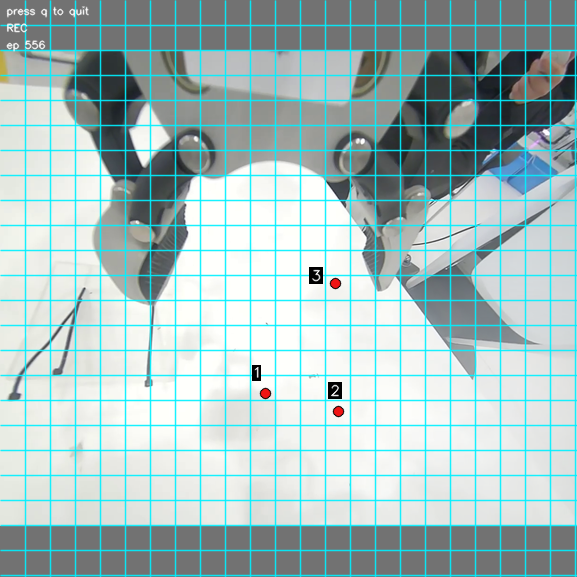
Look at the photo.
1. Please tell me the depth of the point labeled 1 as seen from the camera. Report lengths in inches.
Around 7.9 in.
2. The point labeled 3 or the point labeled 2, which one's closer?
The point labeled 2 is in front.
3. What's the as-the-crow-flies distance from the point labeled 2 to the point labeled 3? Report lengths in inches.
Approximately 6.3 in.
